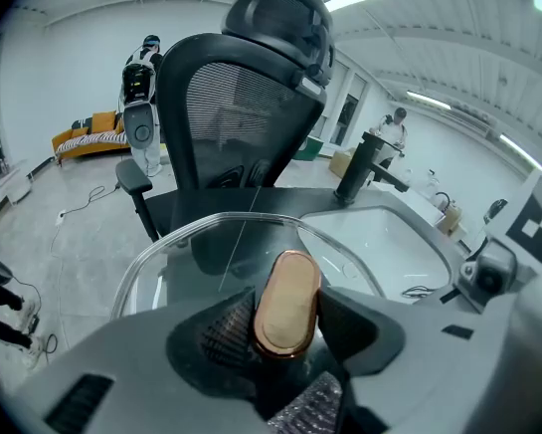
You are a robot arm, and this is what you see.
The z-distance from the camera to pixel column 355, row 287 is 18.6 cm.
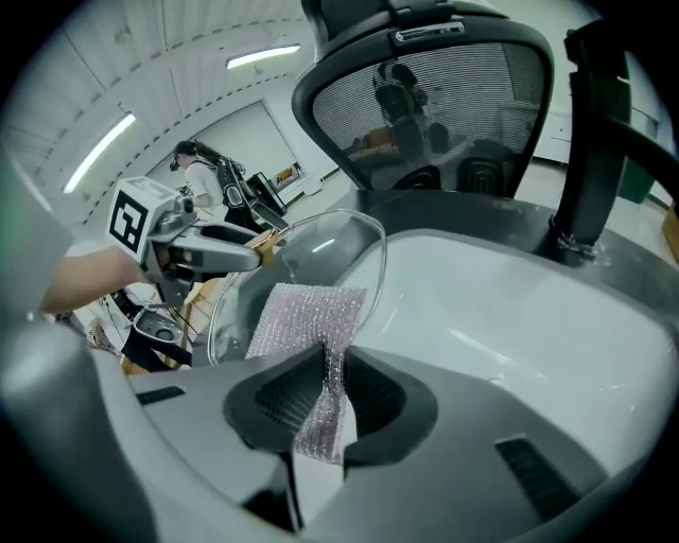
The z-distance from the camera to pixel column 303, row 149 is 343.6 cm.
